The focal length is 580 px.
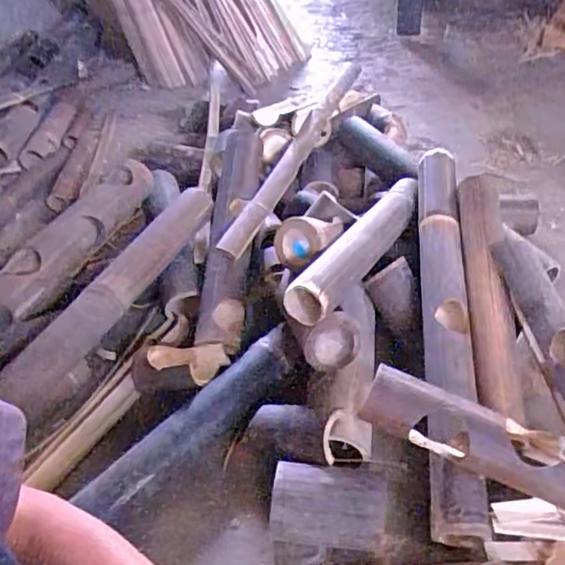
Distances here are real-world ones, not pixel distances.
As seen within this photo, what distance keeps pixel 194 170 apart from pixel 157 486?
838 mm

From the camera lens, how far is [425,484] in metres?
0.665

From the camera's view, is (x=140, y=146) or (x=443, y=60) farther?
(x=443, y=60)

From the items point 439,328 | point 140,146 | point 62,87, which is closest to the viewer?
point 439,328

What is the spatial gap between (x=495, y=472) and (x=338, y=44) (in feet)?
5.807

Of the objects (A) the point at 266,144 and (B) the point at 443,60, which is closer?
(A) the point at 266,144

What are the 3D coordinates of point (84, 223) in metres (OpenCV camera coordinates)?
(-0.347, -0.104, 1.024)

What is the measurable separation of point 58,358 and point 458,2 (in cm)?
182.3

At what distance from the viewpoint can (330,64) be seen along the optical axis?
199.6cm

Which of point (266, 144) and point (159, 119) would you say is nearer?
point (266, 144)

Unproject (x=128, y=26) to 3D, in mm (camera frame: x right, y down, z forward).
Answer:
(-521, -868, 1977)

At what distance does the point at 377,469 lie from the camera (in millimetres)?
683

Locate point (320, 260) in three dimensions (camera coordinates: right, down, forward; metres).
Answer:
(0.048, -0.028, 0.746)

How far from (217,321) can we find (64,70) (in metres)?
1.260

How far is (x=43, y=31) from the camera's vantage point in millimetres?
2022

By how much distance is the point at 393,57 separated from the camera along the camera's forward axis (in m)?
2.006

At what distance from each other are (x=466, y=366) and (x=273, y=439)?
0.263 m

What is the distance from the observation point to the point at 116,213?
3.355ft

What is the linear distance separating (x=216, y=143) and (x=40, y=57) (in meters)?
1.128

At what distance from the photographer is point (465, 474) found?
2.141 feet

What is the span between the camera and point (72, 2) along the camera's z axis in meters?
2.074

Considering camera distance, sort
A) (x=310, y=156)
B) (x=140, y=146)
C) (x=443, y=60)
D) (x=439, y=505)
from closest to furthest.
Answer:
1. (x=439, y=505)
2. (x=310, y=156)
3. (x=140, y=146)
4. (x=443, y=60)

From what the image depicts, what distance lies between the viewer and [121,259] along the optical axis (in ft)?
2.971
